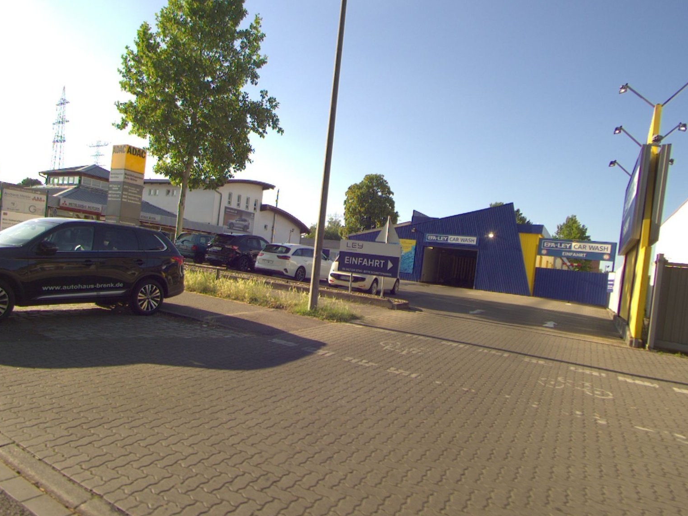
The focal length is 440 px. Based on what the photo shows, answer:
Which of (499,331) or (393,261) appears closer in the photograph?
(499,331)

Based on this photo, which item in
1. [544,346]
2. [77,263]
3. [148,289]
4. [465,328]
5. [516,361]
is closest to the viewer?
[77,263]

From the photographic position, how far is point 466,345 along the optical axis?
8652 millimetres

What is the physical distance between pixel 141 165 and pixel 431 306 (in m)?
15.6

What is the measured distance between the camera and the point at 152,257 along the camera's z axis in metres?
8.36

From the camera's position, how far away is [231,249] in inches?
731

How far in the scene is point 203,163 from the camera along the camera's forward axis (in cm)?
2598

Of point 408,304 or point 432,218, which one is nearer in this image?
point 408,304

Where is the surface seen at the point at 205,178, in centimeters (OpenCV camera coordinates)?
(-778, -428, 2440)

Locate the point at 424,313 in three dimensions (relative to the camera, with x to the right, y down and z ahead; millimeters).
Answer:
(2396, 1595, 13433)

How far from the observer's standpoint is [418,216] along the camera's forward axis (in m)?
32.0

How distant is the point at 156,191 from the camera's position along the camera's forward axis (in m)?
51.4

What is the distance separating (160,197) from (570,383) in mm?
51427

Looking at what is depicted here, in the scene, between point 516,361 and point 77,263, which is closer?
point 77,263

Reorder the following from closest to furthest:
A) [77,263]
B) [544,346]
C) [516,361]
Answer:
[77,263], [516,361], [544,346]

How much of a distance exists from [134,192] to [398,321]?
16243 millimetres

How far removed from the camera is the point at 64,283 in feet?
22.6

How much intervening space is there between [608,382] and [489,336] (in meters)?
3.27

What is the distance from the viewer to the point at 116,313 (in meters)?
8.33

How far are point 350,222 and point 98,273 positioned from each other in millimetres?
65393

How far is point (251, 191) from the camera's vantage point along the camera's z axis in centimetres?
5170

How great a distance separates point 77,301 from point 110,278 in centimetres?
68

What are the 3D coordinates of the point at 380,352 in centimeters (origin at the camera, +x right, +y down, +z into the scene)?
(59, 149, 727)
